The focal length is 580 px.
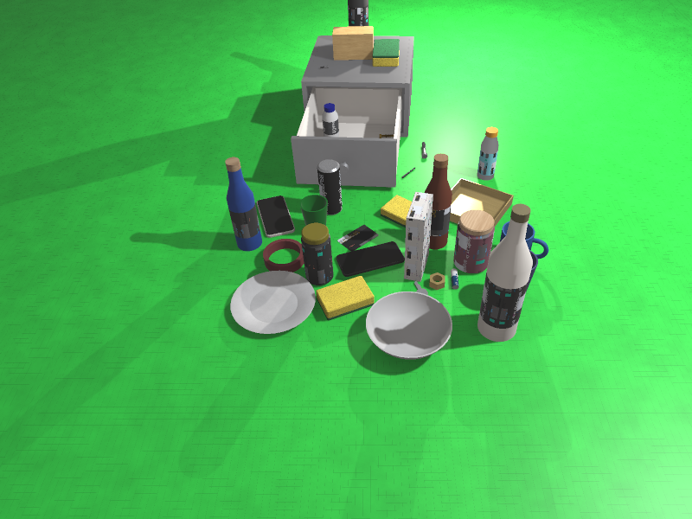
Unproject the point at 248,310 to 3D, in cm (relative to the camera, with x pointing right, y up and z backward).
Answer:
(-20.4, -10.8, -122.0)

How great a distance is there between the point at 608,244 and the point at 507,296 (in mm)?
424

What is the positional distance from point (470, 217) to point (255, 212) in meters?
0.473

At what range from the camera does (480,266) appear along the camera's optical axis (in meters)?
1.258

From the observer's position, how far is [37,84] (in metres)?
2.038

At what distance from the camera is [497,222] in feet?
4.580

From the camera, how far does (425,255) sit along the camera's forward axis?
49.50 inches

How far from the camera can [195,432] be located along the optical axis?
40.44 inches

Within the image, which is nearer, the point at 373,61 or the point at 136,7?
the point at 373,61

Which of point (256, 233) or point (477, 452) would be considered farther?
point (256, 233)

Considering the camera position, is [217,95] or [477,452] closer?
[477,452]

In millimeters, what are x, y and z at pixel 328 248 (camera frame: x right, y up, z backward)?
(-37, 22, -1208)

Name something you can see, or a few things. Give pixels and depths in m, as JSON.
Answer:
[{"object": "cup", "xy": [314, 206], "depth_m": 1.396}, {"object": "card", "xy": [357, 238], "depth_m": 1.377}, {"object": "nut", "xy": [438, 278], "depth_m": 1.261}]

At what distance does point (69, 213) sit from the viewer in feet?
4.915

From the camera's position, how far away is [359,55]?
66.12 inches

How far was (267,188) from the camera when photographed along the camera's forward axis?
1538 millimetres

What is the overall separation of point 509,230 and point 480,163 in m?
0.555

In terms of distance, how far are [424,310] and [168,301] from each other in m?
0.548
